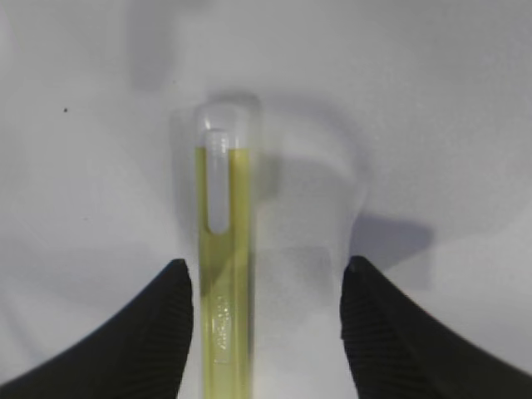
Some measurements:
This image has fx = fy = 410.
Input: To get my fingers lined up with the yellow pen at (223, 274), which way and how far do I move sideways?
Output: Left 0.013 metres.
